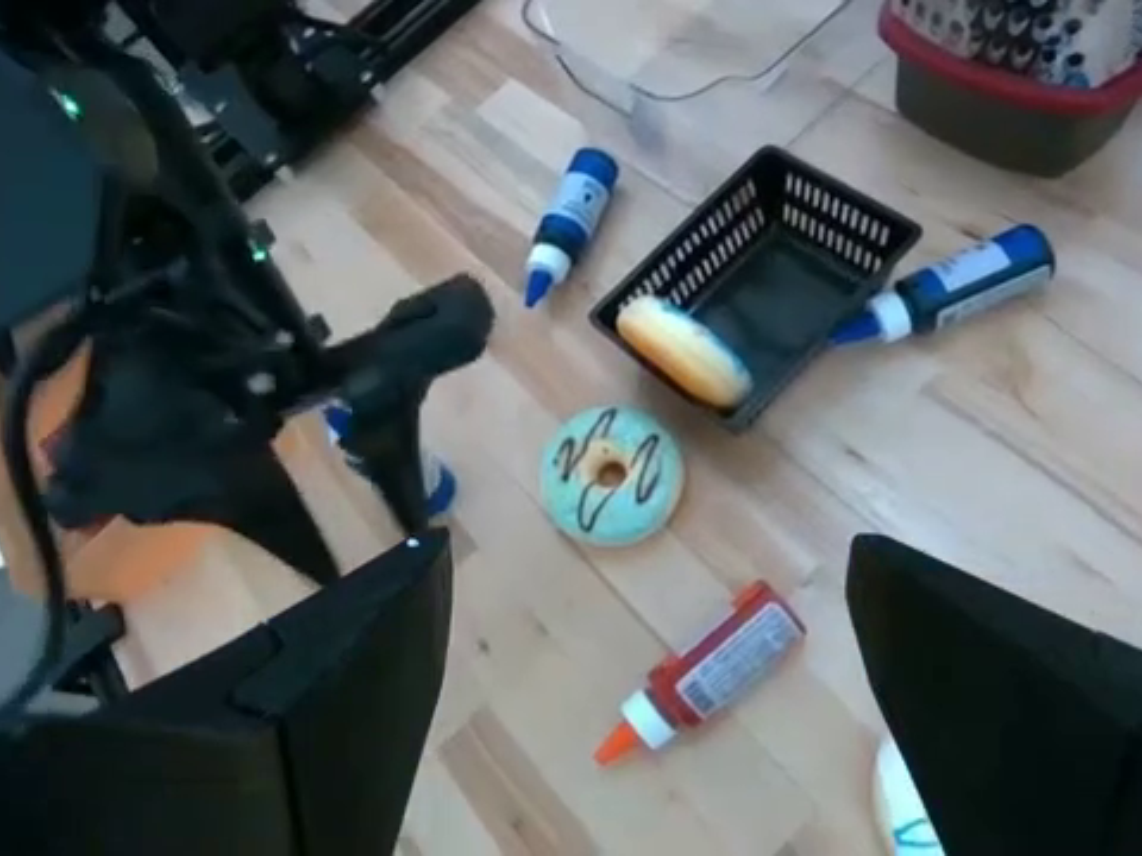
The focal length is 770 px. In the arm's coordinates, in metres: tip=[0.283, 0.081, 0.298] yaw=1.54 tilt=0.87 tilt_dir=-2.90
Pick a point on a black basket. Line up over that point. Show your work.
Black basket: pixel (783, 248)
Going straight down, the gripper lands at: (798, 743)
Offset right in the image ≈ 0.027 m
Offset up in the image ≈ 0.292 m
Image right, in the arm's axes = (cos(yaw), sin(yaw)) = (cos(1.54), sin(1.54)) = (0.031, 1.000)
Image up, in the arm's axes = (-sin(yaw), cos(yaw)) = (-1.000, 0.031)
Move = offset right × image right + offset up × image up = 0.027 × (0.031, 1.000) + 0.292 × (-1.000, 0.031) = (-0.291, 0.036) m
Target = tip + move = (0.283, 0.081) + (-0.291, 0.036) = (-0.008, 0.117) m
Length of the move = √((-0.291)² + 0.036²) = 0.293 m
Lined up to begin with (within 0.02 m)? 0.293 ≥ 0.02, so no
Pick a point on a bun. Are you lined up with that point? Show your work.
Bun: pixel (681, 348)
Going straight down, the gripper lands at: (798, 743)
Offset right in the image ≈ -0.031 m
Offset up in the image ≈ 0.183 m
Image right, in the arm's axes = (cos(yaw), sin(yaw)) = (cos(1.54), sin(1.54)) = (0.031, 1.000)
Image up, in the arm's axes = (-sin(yaw), cos(yaw)) = (-1.000, 0.031)
Move = offset right × image right + offset up × image up = -0.031 × (0.031, 1.000) + 0.183 × (-1.000, 0.031) = (-0.184, -0.025) m
Target = tip + move = (0.283, 0.081) + (-0.184, -0.025) = (0.099, 0.056) m
Length of the move = √((-0.184)² + (-0.025)²) = 0.186 m
Lined up (within 0.02 m)? 0.186 ≥ 0.02, so no
